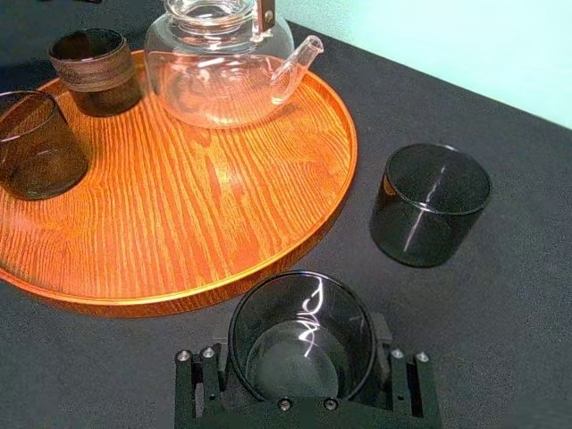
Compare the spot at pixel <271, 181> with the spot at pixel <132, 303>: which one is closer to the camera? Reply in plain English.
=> Looks like the spot at pixel <132, 303>.
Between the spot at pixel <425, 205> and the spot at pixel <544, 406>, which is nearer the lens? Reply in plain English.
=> Looks like the spot at pixel <544, 406>.
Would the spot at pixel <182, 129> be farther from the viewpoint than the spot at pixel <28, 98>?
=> yes
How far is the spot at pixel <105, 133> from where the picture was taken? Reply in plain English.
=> Maybe 33.6 cm.
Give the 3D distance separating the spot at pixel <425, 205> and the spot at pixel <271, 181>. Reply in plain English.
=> ~12.5 cm
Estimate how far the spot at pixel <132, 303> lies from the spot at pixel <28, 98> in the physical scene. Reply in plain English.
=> Roughly 19.9 cm in a straight line.
